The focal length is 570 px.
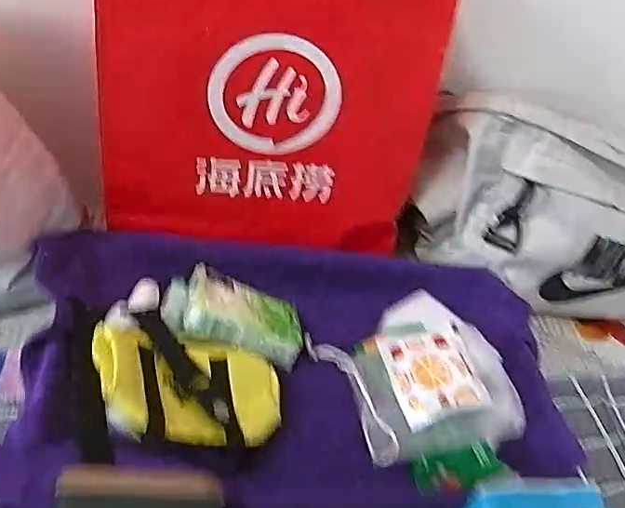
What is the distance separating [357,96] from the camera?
1.236 ft

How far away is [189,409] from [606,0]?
538 mm

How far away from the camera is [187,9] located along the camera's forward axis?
0.32 meters

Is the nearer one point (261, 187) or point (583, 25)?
point (261, 187)

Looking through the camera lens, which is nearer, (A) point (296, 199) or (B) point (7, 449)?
(B) point (7, 449)

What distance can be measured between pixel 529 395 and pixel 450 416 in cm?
7.9

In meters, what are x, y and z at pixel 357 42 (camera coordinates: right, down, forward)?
(0.033, -0.137, 0.353)

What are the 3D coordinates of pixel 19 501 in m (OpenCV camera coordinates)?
(-0.143, 0.119, 0.235)

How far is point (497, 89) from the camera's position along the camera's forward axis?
52.5cm

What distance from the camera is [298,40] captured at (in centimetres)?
34.6

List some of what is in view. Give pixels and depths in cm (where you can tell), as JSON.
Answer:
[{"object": "purple towel", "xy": [318, 484]}, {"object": "orange-print packet", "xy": [430, 381], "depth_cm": 35.7}, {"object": "white Nike bag", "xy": [569, 214], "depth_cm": 45.2}, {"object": "yellow pouch", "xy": [188, 395], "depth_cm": 30.3}, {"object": "red paper bag", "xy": [272, 84], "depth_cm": 36.1}, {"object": "green tissue pack", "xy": [239, 316], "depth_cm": 34.8}]

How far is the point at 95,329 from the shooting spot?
31.1cm

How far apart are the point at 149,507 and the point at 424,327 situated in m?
0.24

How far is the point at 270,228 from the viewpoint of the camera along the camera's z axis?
430mm

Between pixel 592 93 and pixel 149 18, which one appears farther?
pixel 592 93

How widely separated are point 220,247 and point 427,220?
17.2 centimetres

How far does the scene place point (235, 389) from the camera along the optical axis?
1.073 ft

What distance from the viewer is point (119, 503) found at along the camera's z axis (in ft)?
0.73
